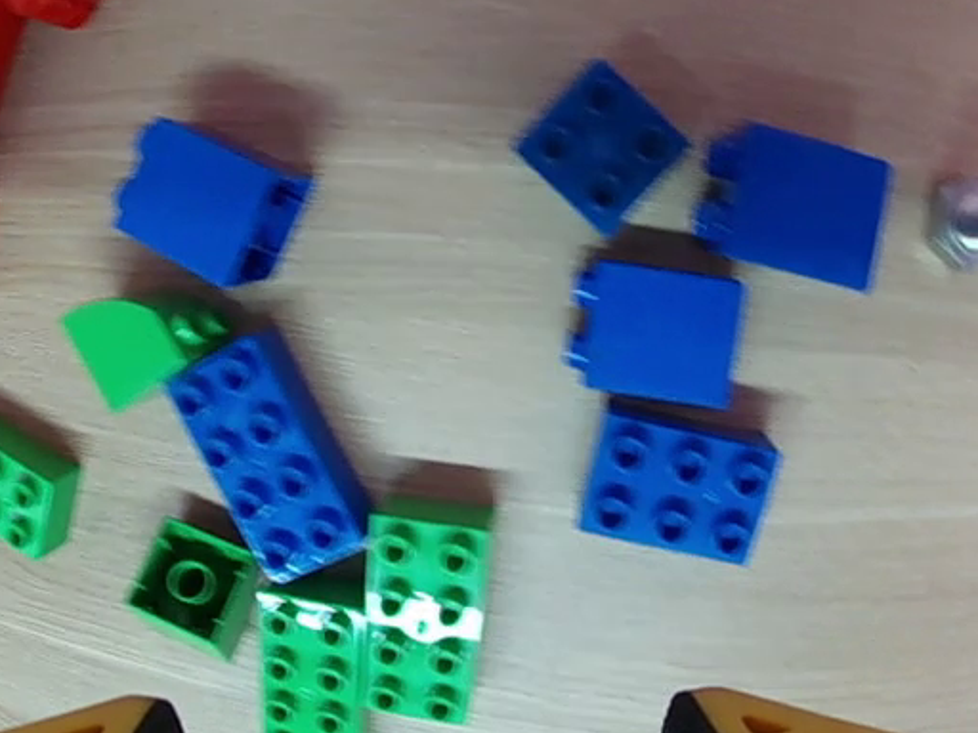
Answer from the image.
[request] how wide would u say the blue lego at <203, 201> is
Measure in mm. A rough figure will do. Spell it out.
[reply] Thirty-two millimetres
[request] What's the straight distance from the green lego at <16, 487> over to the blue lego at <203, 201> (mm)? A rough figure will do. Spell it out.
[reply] One hundred twenty millimetres
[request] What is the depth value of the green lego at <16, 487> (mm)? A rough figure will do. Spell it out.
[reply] Two hundred thirty-six millimetres
